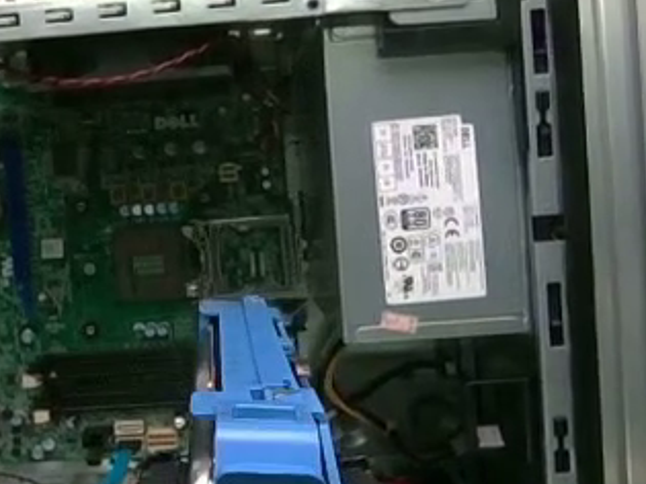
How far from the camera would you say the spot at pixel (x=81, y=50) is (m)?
Approximately 0.327 m
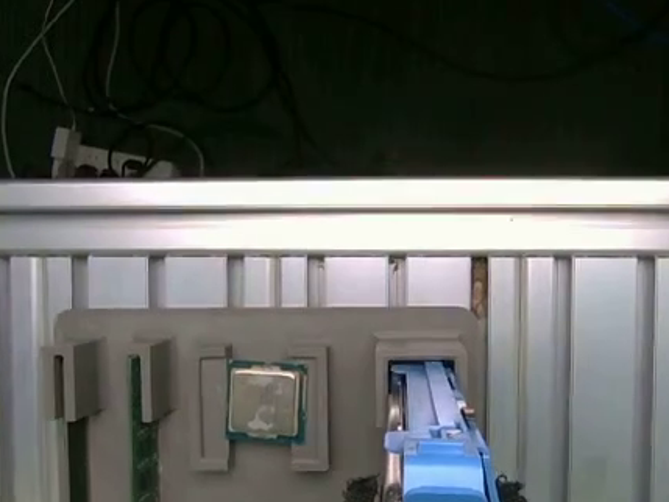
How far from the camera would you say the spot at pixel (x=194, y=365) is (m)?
Approximately 0.293 m
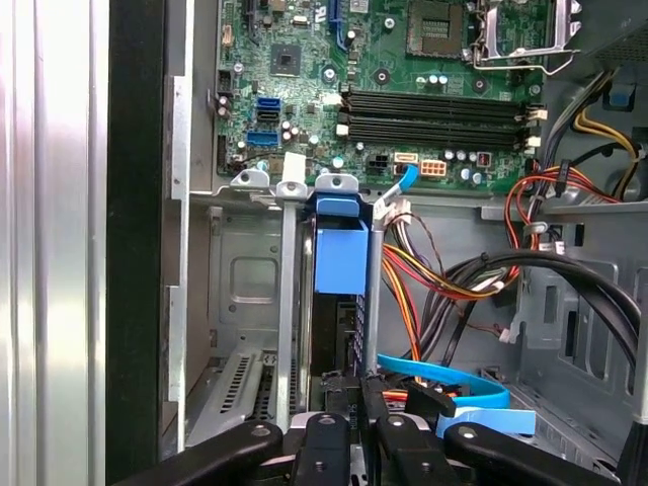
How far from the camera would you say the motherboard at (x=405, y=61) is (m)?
Approximately 0.298 m
